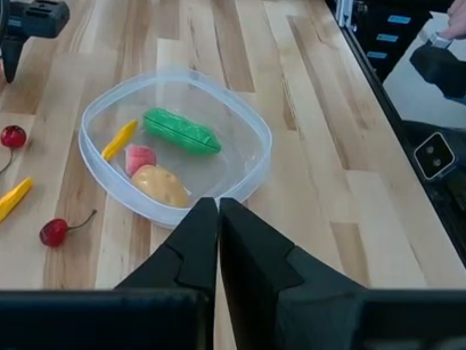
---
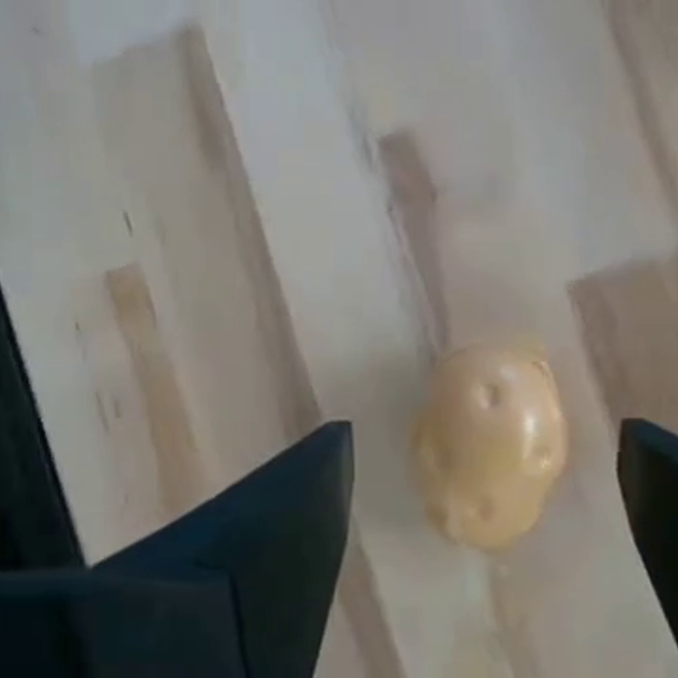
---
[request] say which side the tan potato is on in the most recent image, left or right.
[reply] right
